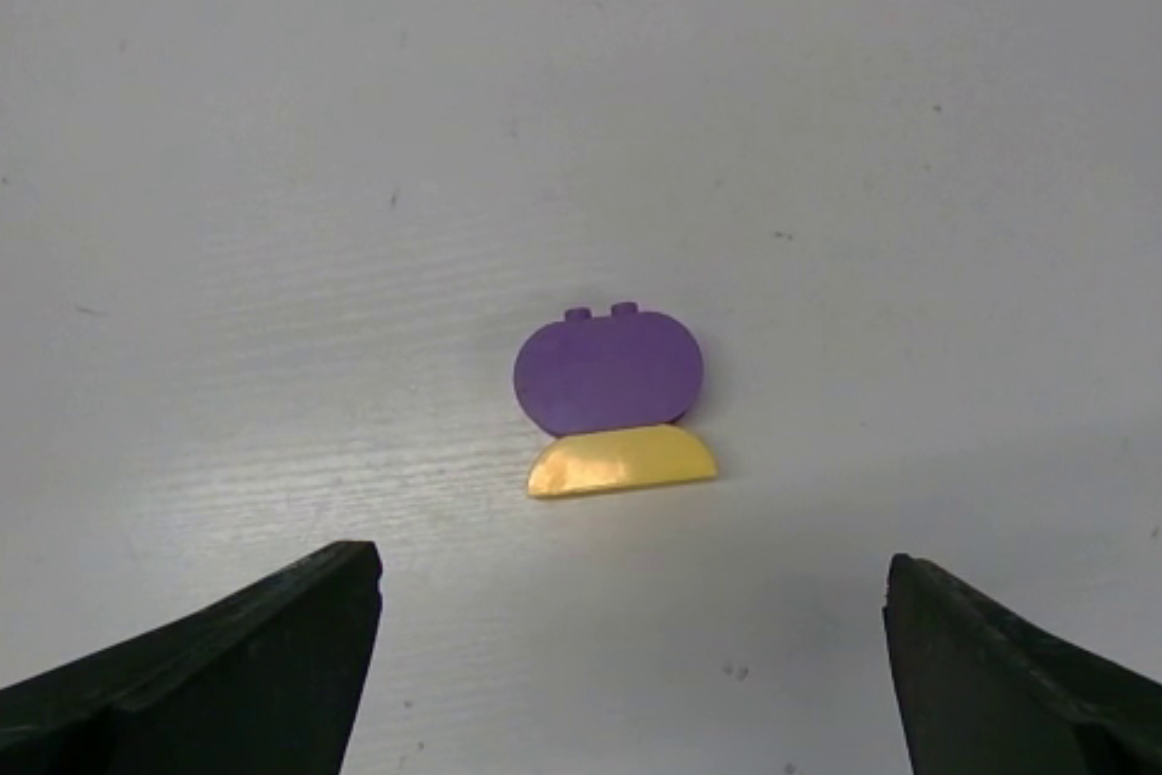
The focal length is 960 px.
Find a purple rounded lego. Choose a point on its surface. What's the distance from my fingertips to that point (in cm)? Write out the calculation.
Where the fingertips would meet: pixel (626, 572), depth ≈ 14.9 cm
Purple rounded lego: pixel (593, 371), depth ≈ 31.9 cm
Forward = object depth - fingertip depth = 31.9 - 14.9 = 17.0 cm
Right of the fingertips ≈ -1.8 cm
Down from the fingertips ≈ -4.8 cm
Distance = sqrt(forward^2 + right^2 + down^2) = sqrt(17.0^2 + (-1.8)^2 + (-4.8)^2) = 17.8 cm
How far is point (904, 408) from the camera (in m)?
0.354
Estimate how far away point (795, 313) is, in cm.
35.4
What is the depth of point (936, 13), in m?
0.362
